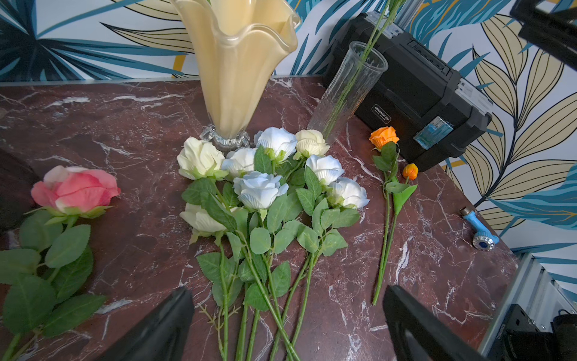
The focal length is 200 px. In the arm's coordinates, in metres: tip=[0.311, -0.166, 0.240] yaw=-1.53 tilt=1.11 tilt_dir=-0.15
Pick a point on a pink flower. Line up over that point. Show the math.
Pink flower: at (81, 188)
Going straight down, the gripper lands at: (229, 317)
Offset right in the picture ~ -0.202 m
Offset up in the picture ~ 0.122 m
Picture right, in the arm's axes = (cos(yaw), sin(yaw)) = (cos(-1.53), sin(-1.53)) = (0.041, -0.999)
Picture up, in the arm's axes = (-sin(yaw), cos(yaw)) = (0.999, 0.041)
Move = offset right * picture right + offset up * picture up = -0.202 * (0.041, -0.999) + 0.122 * (0.999, 0.041) = (0.114, 0.207) m
Target = tip + move = (0.311, -0.166) + (0.114, 0.207) = (0.425, 0.041) m
Distance to move = sqrt(0.114**2 + 0.207**2) = 0.236 m
Lined up before the move (within 0.02 m)? 0.236 >= 0.02, so no
